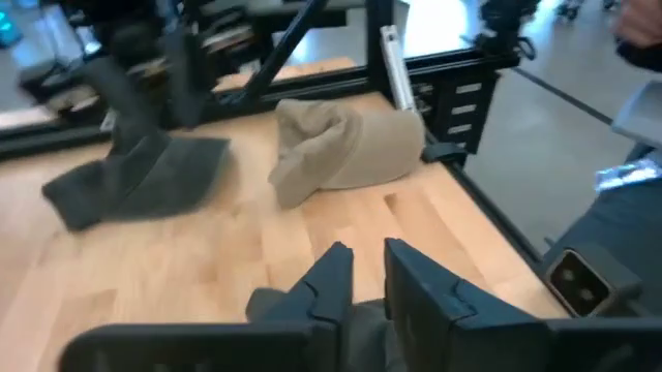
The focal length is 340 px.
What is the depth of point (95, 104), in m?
0.280
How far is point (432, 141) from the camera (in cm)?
46.2
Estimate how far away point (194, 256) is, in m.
0.337
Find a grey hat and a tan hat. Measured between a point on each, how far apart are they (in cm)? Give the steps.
Grey hat: at (136, 181), depth ≈ 38.0 cm
Tan hat: at (347, 147), depth ≈ 39.0 cm
Difference across the image ≈ 24.5 cm
Depth difference = 39.0 − 38.0 = 1.0 cm
Straight-line distance = √(difference across the image² + depth difference²) = √(24.5² + 1.0²) = 24.5 cm
